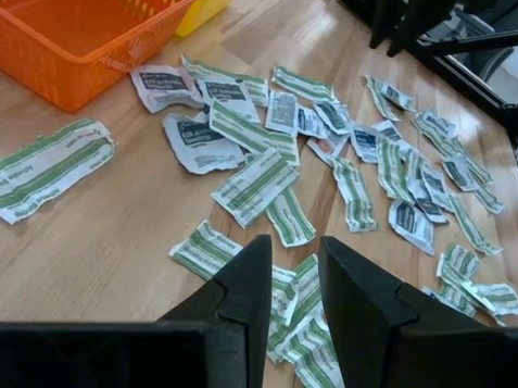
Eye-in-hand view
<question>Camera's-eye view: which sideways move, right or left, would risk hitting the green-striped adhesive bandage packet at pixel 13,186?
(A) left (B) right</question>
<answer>(A)</answer>
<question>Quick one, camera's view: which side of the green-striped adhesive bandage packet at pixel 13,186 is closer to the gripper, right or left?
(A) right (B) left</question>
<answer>(A)</answer>
